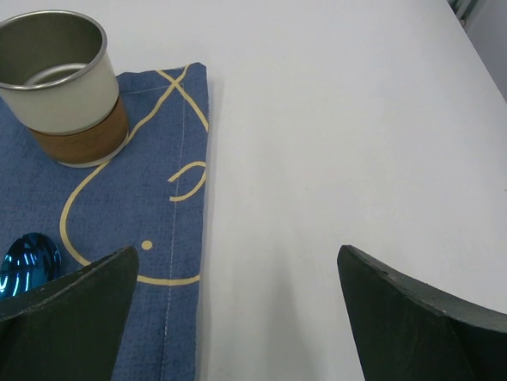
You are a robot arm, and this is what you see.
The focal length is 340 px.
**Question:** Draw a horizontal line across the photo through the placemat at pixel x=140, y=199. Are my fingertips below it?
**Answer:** yes

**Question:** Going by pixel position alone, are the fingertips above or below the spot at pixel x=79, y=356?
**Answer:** above

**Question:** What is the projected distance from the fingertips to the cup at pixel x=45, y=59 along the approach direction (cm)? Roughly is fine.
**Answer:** 15

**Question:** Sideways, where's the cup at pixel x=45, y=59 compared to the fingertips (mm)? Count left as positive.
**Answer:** 139

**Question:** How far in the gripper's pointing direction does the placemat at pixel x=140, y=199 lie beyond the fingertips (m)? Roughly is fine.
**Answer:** 0.08

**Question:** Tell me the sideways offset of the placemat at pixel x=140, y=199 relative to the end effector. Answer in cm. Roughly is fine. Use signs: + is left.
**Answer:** 7

